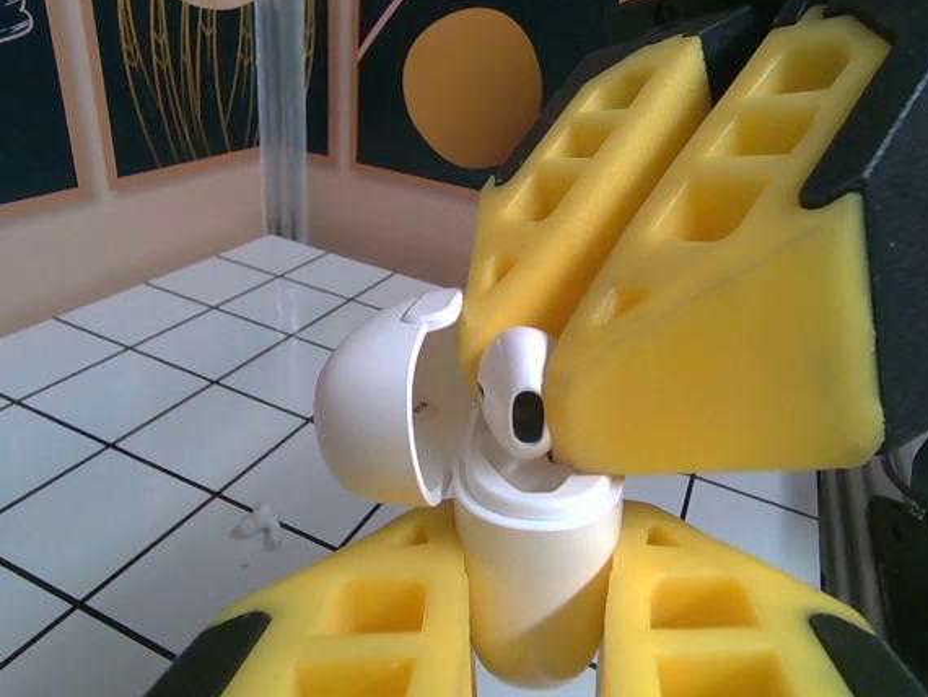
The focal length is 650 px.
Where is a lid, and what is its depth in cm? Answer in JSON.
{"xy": [396, 411], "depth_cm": 6.9}
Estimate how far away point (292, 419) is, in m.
0.52
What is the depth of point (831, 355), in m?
0.07
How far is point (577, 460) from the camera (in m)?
0.07
